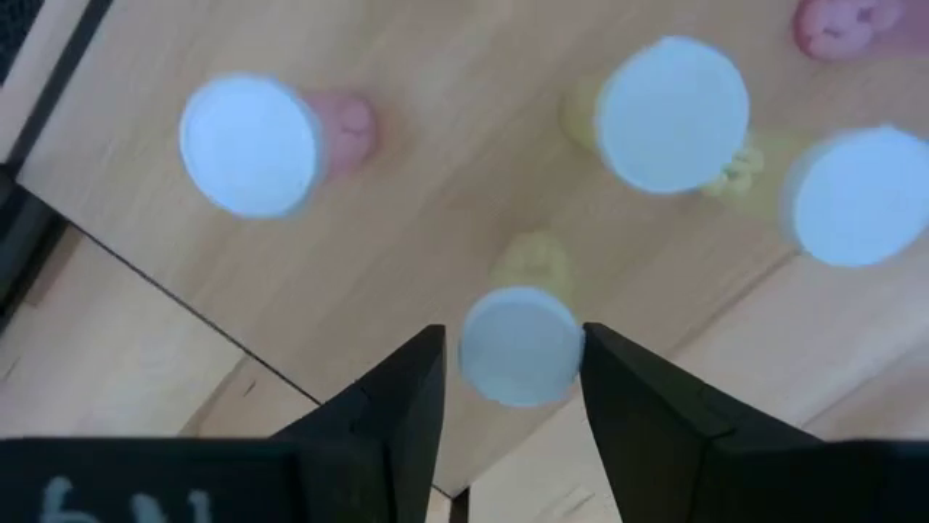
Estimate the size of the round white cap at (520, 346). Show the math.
Real size ~ 2.5 cm
Endpoints: (459, 346), (582, 346)
Size in pixels = 582 - 459 = 123 px
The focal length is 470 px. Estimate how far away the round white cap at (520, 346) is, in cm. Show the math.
Depth = focal length * real size / size in pixels = 470 * 2.5 / 123 = 9.6 cm
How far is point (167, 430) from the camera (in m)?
0.239
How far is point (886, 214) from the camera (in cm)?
8.9
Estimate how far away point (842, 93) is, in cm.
13.7
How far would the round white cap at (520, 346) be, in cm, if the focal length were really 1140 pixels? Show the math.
Depth = focal length * real size / size in pixels = 1140 * 2.5 / 123 = 23.2 cm
